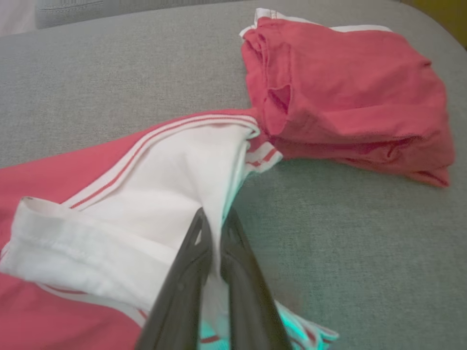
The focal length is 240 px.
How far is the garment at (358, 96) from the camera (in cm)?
15.9
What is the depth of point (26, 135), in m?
0.208
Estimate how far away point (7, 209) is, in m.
0.166
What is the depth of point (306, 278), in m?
0.154
